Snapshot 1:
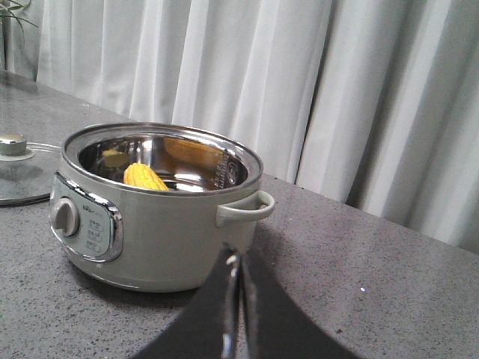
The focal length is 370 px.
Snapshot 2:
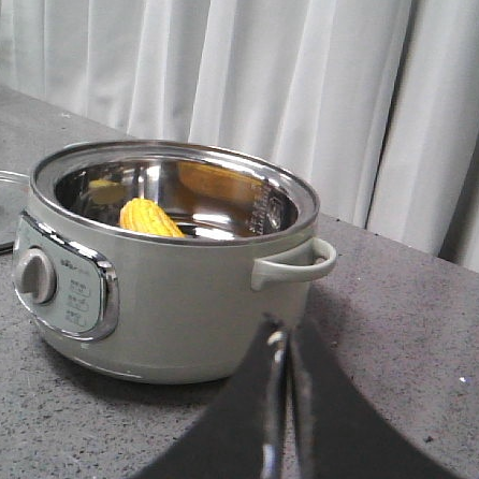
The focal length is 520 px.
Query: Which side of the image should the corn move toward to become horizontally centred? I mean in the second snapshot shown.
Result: Right
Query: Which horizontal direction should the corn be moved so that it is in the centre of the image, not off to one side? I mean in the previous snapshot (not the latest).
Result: Right
